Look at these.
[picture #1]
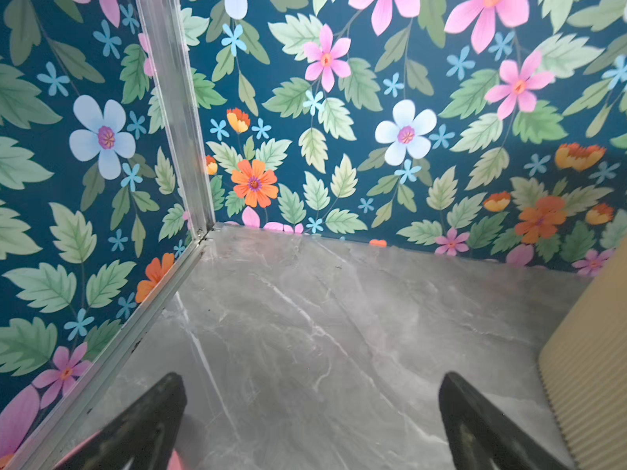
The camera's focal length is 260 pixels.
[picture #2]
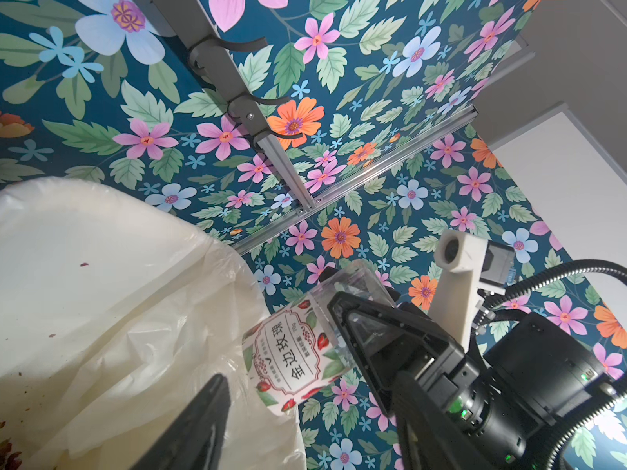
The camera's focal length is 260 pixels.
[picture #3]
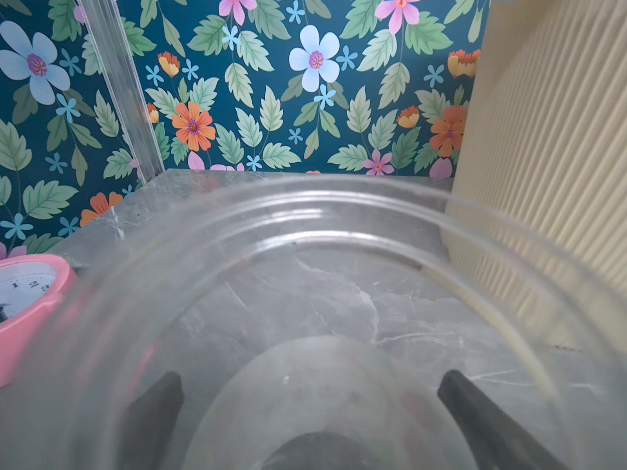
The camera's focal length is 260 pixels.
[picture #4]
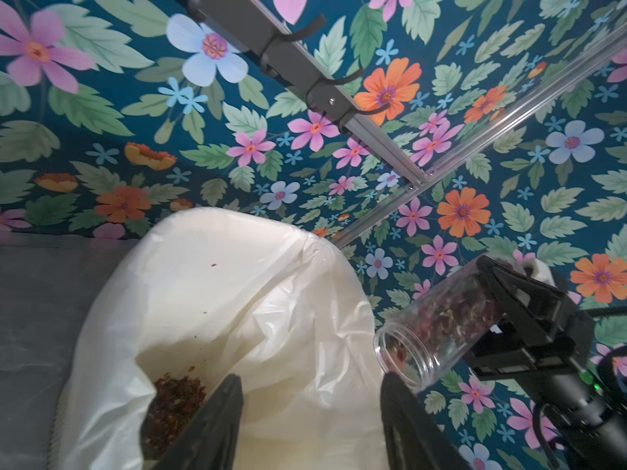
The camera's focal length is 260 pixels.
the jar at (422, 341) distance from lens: 8 inches
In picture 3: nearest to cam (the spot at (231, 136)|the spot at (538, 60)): the spot at (538, 60)
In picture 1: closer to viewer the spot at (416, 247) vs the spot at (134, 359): the spot at (134, 359)
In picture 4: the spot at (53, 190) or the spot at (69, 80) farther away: the spot at (53, 190)
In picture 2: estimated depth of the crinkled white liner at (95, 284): 8 inches
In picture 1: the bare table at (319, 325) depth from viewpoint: 13 inches
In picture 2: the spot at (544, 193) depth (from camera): 29 inches
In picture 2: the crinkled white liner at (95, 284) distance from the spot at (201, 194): 13 inches
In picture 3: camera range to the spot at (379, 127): 19 inches
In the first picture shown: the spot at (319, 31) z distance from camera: 14 inches
